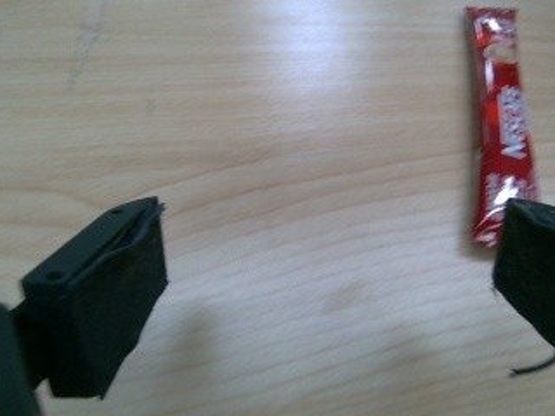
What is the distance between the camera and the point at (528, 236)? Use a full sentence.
The camera is separated from the point at (528, 236) by 8.2 cm.
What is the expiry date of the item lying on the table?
Can't tell from this photo.
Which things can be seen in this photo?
A red Nescafe stick sachet on a light wood-grain surface, with two black gripper fingers at the edges.
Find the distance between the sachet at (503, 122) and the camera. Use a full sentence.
From the viewpoint of this photo, the sachet at (503, 122) is 15.7 cm away.
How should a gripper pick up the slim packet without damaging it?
Grip gently across its narrow width.
